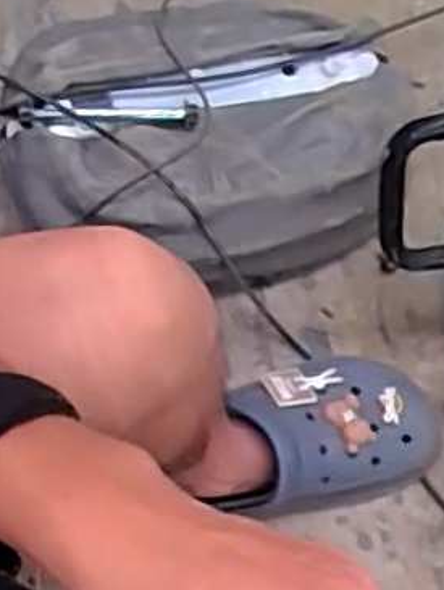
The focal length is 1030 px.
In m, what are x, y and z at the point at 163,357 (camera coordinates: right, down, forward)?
(-0.024, 0.026, 0.427)

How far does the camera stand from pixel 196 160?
820 millimetres

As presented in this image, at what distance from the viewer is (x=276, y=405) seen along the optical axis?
790 mm

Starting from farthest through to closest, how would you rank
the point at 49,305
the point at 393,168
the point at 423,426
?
the point at 423,426 → the point at 393,168 → the point at 49,305

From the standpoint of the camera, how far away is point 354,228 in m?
0.869

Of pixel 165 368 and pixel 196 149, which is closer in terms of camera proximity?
pixel 165 368

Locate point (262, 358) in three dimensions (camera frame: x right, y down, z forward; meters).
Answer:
(0.034, 0.053, 0.871)

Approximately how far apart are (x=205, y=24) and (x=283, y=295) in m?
0.241

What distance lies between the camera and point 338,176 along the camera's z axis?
85.5 centimetres

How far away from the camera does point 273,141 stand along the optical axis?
840 millimetres

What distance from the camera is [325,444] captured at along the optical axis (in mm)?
789

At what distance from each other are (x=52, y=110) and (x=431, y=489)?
43.0 cm

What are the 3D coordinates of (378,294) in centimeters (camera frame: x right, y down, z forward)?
(13.4, -0.1, 89.0)

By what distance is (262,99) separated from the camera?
87.1cm

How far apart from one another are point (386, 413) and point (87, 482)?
1.624 feet

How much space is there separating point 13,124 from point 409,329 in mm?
375

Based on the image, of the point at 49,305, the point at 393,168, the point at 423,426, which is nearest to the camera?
the point at 49,305

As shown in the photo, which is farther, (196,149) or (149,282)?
(196,149)

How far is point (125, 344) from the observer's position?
408 millimetres

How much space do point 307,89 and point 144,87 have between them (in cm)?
14.2

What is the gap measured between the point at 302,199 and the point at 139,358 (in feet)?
1.495

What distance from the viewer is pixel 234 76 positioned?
86.5cm

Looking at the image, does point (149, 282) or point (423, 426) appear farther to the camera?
point (423, 426)
